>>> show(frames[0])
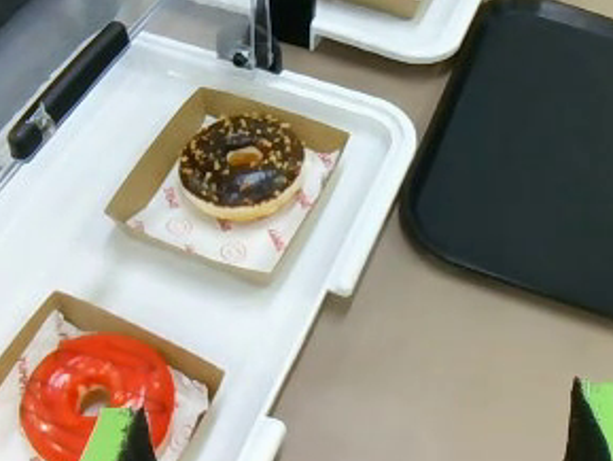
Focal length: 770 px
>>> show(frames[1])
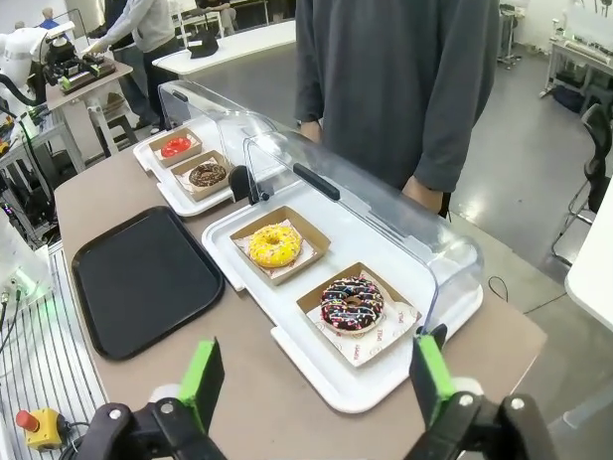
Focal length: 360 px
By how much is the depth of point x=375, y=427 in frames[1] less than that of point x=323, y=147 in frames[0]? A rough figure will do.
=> 0.18 m
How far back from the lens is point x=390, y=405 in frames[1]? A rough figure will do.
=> 0.43 m
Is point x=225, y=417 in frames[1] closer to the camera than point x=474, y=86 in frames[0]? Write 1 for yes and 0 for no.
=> 1
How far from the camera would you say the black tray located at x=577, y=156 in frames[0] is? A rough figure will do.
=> 0.61 m
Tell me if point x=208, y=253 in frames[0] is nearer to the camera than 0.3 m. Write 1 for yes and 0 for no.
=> 0
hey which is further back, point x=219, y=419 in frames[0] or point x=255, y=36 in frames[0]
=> point x=255, y=36 in frames[0]
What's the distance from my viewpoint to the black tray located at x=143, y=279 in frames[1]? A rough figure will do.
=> 0.63 m
